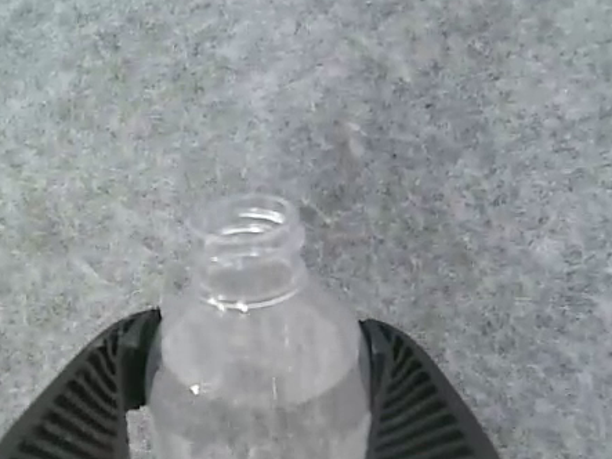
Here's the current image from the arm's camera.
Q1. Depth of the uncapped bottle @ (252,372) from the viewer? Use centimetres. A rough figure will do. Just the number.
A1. 13

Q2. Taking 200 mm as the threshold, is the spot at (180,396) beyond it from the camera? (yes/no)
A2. No.

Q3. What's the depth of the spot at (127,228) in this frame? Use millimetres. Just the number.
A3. 215

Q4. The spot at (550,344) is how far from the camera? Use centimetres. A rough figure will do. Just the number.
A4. 19

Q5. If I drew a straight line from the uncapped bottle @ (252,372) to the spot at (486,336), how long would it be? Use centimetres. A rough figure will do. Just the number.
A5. 9

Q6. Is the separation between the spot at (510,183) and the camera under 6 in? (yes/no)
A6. No.

